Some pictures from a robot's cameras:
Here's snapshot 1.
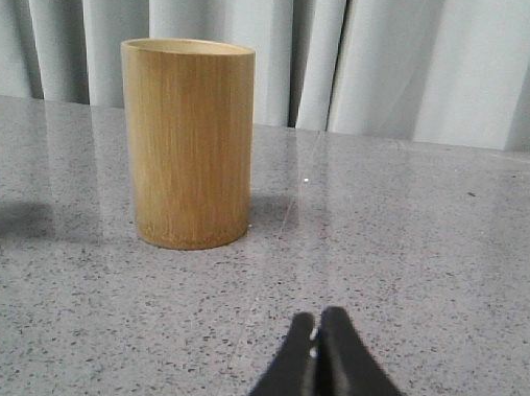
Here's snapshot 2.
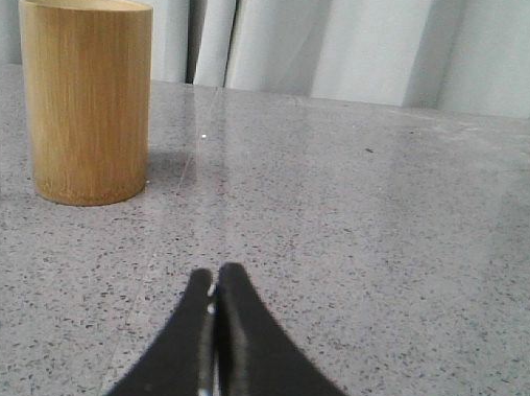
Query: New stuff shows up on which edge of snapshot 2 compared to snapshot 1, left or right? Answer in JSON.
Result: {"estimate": "right"}
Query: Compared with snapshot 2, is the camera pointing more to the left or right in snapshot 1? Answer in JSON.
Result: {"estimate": "left"}
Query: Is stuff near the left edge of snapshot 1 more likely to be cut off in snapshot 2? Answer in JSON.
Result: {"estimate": "yes"}
